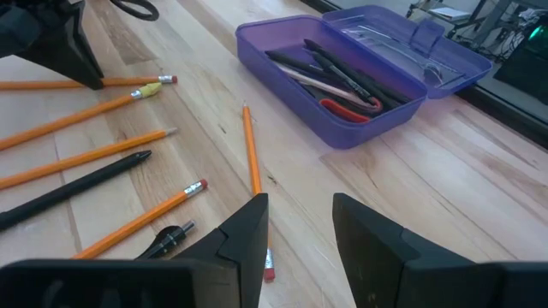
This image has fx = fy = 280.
1. Should I tell a person facing the camera to turn to their left from the black pen at column 37, row 205 to find the slanting pencil at column 252, row 156?
yes
2. After releasing the slanting pencil at column 252, row 156, which way in the camera image should the wrist move to get to the black pen at column 37, row 205, left or right?
left
